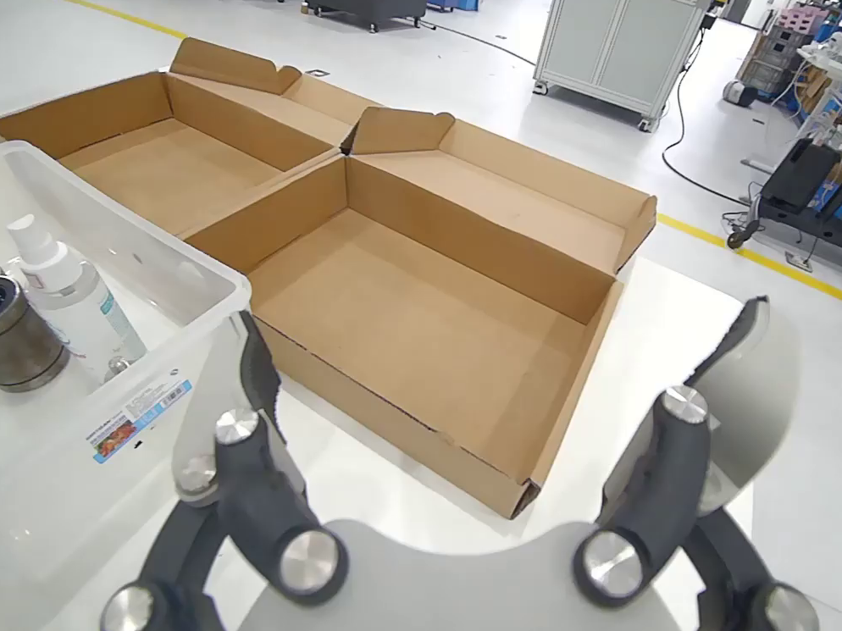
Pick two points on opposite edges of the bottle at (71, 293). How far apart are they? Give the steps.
True size ≈ 4.2 cm
Endpoints: (43, 316), (98, 272)
Size in the image = √((98 − 43)² + (316 − 272)²) = 70 px
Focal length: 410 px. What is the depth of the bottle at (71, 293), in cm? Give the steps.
Distance = focal length × true size / size in the image = 410 × 4.2 / 70 = 24.6 cm
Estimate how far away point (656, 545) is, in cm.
6.3
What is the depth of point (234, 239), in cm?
36.4
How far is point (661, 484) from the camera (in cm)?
7.1
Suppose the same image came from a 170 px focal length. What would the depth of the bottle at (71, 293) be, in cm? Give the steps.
Distance = focal length × true size / size in the image = 170 × 4.2 / 70 = 10.2 cm
